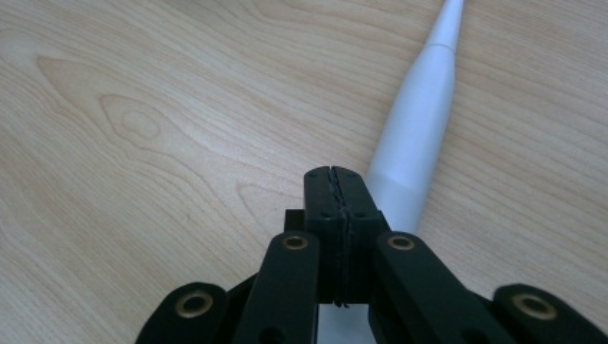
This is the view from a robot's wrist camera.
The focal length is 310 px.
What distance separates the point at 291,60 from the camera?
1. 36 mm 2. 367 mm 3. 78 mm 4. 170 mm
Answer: 4
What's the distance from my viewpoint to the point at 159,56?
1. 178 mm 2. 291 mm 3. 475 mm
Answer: 1
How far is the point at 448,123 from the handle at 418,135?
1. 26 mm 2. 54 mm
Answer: 1
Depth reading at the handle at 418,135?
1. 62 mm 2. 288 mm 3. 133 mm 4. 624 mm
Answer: 3
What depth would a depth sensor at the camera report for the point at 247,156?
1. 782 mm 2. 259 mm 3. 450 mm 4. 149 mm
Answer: 4
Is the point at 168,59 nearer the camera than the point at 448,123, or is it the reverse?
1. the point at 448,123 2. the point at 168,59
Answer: 1
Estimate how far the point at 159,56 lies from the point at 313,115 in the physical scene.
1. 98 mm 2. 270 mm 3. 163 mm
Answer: 1
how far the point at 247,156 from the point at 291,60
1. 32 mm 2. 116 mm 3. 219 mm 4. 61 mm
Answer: 4
